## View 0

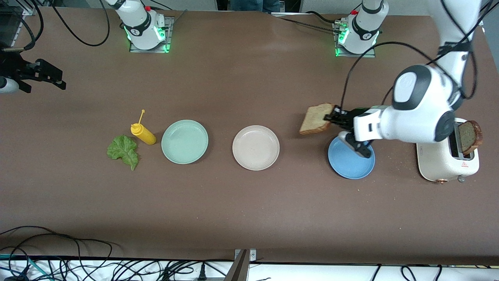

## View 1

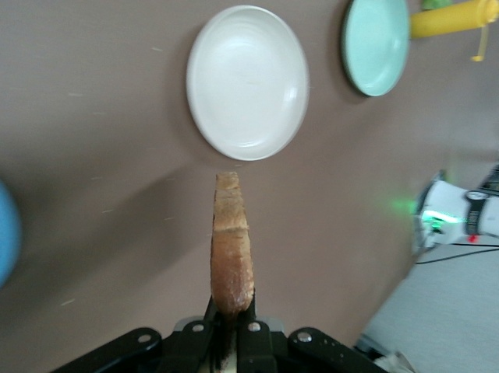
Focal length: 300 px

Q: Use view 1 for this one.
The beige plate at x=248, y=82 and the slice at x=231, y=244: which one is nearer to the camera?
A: the slice
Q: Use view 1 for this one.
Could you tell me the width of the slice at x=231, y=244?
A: 0.7 inches
